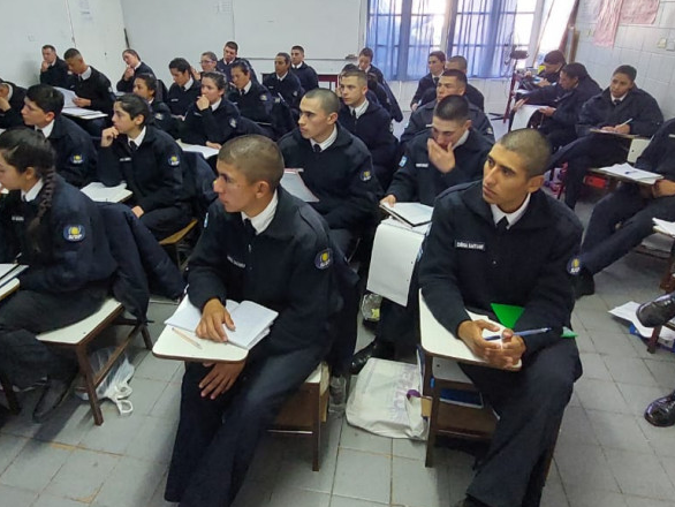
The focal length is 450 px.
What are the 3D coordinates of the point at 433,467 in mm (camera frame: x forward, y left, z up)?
(2152, -410, -930)

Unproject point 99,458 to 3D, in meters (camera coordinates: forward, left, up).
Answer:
(2.09, 1.12, -0.93)

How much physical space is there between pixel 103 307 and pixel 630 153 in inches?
171

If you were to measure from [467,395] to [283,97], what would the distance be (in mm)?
5080

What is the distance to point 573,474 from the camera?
7.12 feet

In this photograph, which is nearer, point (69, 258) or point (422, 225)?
point (69, 258)

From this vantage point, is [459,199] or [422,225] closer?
[459,199]

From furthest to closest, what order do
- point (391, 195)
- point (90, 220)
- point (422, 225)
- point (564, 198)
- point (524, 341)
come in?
point (564, 198) > point (391, 195) > point (422, 225) > point (90, 220) > point (524, 341)

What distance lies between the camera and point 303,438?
2.24 metres

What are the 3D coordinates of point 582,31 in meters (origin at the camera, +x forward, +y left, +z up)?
(6.14, -3.33, 3.09)

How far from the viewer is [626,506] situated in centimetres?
205

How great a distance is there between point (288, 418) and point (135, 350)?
1257mm

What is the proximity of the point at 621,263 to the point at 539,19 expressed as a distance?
230 inches

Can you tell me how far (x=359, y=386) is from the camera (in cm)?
243

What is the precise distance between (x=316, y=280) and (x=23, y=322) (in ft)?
4.53

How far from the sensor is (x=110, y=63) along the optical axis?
27.2 feet

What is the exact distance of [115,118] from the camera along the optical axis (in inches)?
116

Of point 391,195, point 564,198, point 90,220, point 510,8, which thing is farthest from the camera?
point 510,8

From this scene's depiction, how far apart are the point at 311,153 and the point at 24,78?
6265 millimetres

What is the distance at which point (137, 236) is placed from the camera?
232 centimetres

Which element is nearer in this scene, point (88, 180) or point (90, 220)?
point (90, 220)

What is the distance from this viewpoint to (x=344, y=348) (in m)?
2.09

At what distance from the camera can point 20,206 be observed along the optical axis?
2022mm
